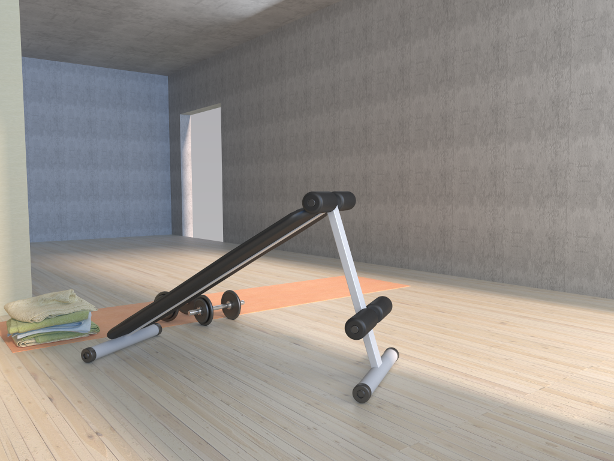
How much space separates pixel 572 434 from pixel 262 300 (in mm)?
2319

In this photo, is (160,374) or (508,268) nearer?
(160,374)

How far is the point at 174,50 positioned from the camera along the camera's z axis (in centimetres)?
761

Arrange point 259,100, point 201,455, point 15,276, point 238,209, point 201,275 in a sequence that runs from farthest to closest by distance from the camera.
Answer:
point 238,209, point 259,100, point 15,276, point 201,275, point 201,455

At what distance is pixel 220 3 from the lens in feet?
18.7

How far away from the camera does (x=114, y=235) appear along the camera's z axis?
8861mm

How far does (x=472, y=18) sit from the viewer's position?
14.4 feet

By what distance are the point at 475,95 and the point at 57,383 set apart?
374 cm

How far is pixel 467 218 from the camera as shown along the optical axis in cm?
453

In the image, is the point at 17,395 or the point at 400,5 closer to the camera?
the point at 17,395

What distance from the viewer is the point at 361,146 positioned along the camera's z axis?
5.52 meters

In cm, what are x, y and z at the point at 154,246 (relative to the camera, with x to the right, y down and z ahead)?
(-211, 22, 738)

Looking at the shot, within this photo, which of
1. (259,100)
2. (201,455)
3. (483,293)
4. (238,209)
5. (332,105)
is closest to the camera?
(201,455)

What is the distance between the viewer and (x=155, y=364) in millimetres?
2318

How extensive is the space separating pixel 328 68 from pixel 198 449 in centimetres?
499

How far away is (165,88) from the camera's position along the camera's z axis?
926 cm

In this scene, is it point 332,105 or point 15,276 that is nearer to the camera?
point 15,276

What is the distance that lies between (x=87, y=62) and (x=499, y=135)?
666cm

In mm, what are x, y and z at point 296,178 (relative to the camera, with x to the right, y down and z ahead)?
(-127, -628, 6441)

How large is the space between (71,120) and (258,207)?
11.7 ft

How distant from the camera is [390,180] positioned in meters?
5.22

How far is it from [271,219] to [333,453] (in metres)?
5.48

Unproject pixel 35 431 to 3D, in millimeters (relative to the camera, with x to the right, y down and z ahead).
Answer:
(-856, 633, 1673)
